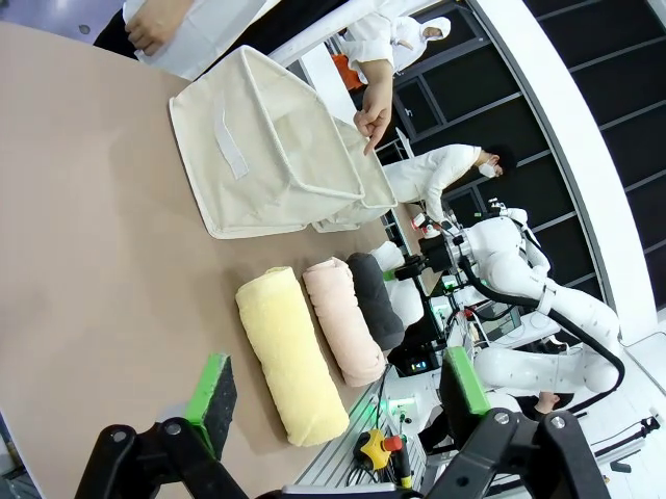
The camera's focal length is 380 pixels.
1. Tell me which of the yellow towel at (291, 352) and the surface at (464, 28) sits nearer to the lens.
the yellow towel at (291, 352)
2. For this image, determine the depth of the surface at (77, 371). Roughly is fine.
24 cm
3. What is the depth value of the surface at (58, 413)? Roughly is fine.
21 cm
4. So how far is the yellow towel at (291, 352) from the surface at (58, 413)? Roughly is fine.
27 cm
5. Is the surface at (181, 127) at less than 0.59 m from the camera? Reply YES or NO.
YES
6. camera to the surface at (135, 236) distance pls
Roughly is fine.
35 cm
